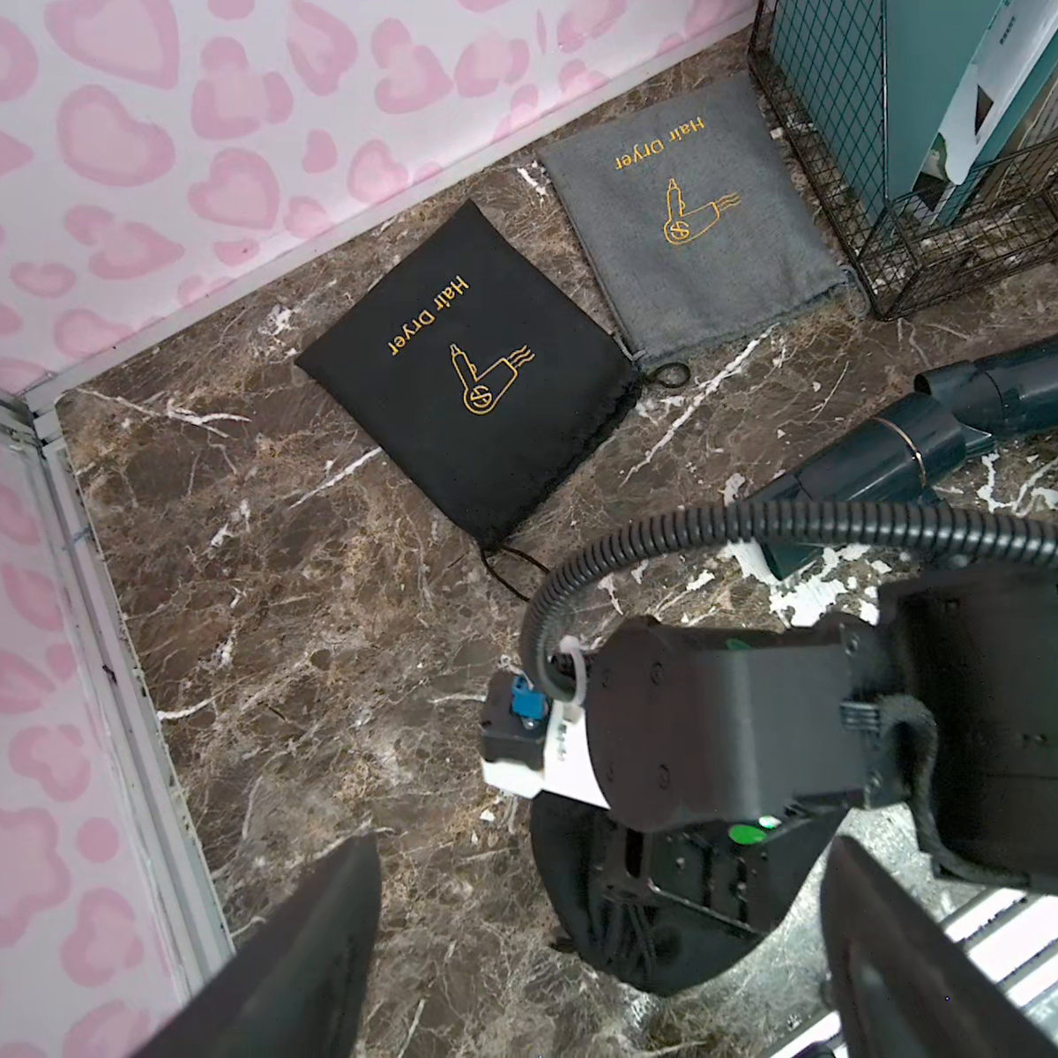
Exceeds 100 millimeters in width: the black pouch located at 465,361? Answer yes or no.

Yes

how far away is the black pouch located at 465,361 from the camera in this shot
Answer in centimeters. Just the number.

51.5

